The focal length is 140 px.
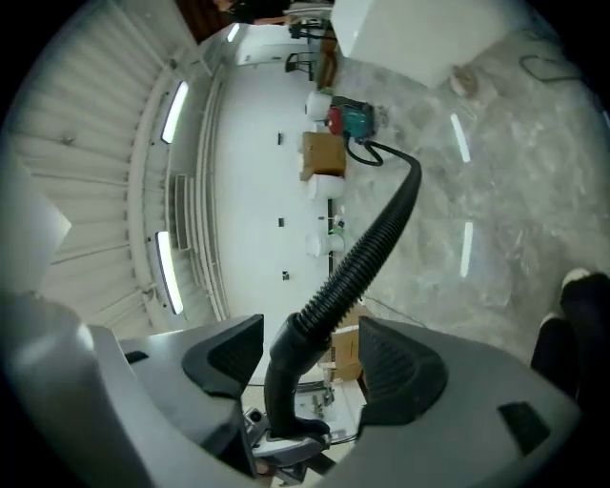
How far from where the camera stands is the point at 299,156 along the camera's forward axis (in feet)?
7.18

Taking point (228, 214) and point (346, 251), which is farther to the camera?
point (228, 214)

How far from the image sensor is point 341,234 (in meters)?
2.45

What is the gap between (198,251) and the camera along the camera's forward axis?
7.642ft

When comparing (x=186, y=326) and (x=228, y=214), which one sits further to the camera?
(x=228, y=214)

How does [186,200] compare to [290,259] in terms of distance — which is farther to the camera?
[290,259]

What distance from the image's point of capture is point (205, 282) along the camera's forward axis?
8.073 feet

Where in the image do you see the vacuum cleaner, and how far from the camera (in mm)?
(350, 118), 1103 mm

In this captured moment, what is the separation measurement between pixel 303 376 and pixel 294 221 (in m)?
2.75

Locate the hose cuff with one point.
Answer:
(292, 348)

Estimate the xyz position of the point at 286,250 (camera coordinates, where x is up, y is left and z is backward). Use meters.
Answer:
(-0.089, 0.423, -2.966)

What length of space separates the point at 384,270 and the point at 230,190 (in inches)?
119.72

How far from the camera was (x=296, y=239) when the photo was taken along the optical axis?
295.6cm

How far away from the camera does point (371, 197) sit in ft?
4.65

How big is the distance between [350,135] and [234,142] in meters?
2.58

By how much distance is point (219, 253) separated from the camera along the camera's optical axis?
111.49 inches

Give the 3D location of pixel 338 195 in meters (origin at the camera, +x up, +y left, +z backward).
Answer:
(0.833, -0.531, -2.301)

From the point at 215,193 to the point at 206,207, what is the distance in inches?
16.24

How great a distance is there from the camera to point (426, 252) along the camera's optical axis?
2.551 ft
